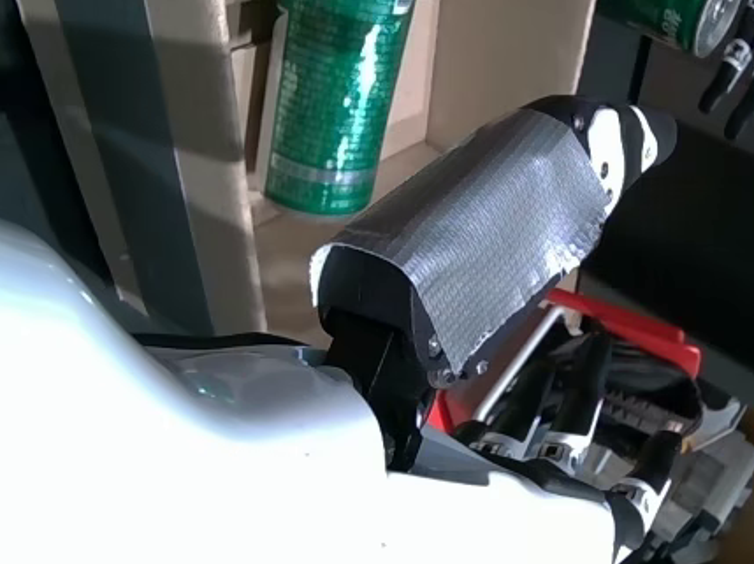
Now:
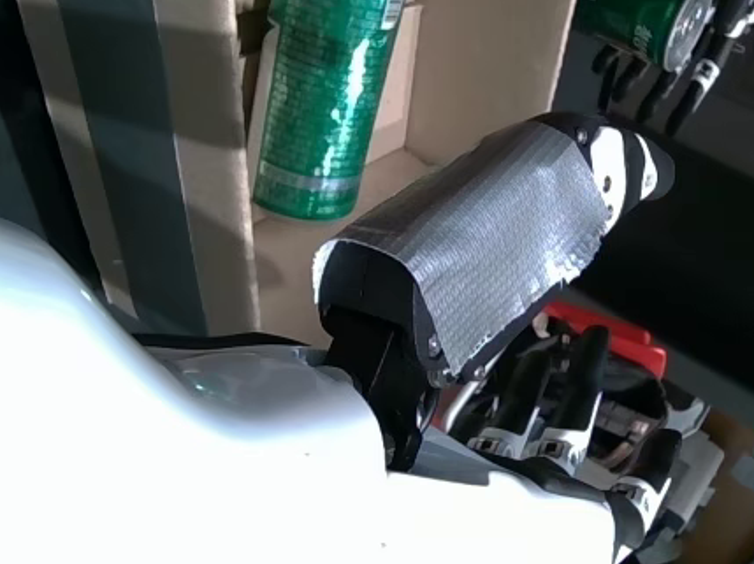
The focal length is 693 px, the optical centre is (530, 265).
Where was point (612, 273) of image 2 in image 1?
[641, 268]
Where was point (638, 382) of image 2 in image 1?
[672, 381]
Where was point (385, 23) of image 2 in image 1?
[398, 8]
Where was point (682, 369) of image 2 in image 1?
[718, 368]
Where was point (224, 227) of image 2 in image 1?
[226, 225]
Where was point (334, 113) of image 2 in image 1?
[346, 102]
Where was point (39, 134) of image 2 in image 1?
[41, 126]
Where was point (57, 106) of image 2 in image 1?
[56, 97]
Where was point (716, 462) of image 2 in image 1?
[752, 463]
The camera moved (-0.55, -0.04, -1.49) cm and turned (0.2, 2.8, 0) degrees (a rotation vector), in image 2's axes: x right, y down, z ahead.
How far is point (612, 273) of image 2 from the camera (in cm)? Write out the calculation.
In image 1: (641, 268)
Lens distortion: small
Corrected for the turn = (641, 268) rotated by (-0.2, -2.8, 0) degrees = (607, 270)
Disparity in x = 607 − 612 = -5 px, too small to triangulate
Depth by eye ≈ 330.6 cm
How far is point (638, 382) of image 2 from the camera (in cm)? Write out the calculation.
In image 1: (672, 381)
Lens distortion: small
Corrected for the turn = (672, 381) rotated by (-0.2, -2.8, 0) degrees = (637, 382)
Disparity in x = 637 − 638 = -1 px, too small to triangulate
Depth by eye ≈ 146.3 cm
